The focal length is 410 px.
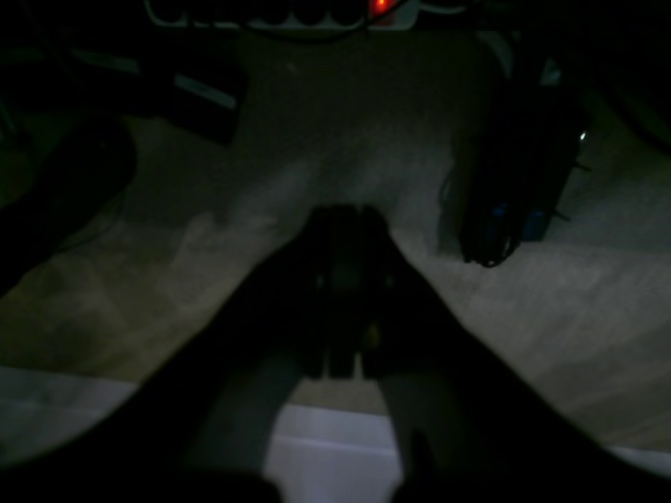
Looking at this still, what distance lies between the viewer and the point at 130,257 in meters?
0.83

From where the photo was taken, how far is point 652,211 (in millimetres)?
663

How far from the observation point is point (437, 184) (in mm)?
664

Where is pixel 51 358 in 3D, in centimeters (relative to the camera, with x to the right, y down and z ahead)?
(-74.7, 28.0, 106.6)

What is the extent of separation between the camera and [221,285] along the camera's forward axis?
84.7 cm

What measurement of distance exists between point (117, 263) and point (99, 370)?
0.42 m

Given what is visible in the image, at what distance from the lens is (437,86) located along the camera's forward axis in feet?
1.90

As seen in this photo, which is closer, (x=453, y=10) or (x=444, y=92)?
(x=453, y=10)

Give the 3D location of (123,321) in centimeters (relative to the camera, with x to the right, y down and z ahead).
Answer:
(-49.4, 16.2, 94.9)

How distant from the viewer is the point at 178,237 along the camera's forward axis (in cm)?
78.4

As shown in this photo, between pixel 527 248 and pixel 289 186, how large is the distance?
43.3cm

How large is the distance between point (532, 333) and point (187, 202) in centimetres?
72.9

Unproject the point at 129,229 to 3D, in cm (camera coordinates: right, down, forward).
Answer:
(-39.3, -4.3, 78.3)

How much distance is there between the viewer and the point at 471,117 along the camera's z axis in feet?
1.97

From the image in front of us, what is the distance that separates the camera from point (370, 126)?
0.62 metres

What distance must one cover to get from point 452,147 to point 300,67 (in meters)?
0.25

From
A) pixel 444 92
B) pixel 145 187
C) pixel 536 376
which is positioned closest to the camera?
pixel 444 92

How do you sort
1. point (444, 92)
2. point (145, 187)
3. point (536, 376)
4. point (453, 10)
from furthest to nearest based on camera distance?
point (536, 376) → point (145, 187) → point (444, 92) → point (453, 10)

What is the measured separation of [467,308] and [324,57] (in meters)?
0.54

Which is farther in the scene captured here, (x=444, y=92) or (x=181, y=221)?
(x=181, y=221)

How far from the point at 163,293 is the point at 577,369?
0.92 meters

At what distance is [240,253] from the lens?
792 millimetres
